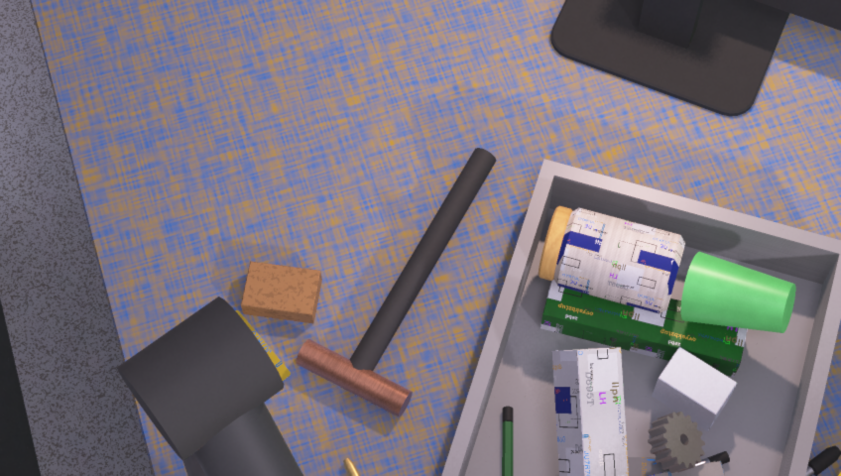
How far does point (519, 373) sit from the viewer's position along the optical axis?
4.841 feet

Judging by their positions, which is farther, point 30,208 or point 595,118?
point 30,208

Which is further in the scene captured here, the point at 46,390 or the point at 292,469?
the point at 46,390

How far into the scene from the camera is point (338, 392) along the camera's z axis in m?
1.473

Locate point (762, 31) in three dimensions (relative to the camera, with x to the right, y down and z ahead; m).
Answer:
(0.353, -0.214, 1.621)

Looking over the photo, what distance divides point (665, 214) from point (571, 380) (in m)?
0.228

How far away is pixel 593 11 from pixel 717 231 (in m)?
0.294

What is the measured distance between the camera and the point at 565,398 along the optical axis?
1.347 meters

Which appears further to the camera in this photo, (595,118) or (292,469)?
(595,118)

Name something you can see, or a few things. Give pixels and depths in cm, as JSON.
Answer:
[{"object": "plug", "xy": [823, 460], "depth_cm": 142.4}, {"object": "jar", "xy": [611, 258], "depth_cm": 140.6}]

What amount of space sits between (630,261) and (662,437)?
6.30 inches

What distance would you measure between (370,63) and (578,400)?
47.0cm

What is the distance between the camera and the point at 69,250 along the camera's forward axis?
2.487 m

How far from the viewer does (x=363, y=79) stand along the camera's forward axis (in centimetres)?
161.5

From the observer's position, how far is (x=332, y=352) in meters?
1.467

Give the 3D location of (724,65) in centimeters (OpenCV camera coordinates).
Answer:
(31.1, -17.6, 160.5)

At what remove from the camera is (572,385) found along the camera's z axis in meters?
1.337

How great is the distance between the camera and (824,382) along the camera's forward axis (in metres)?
1.392
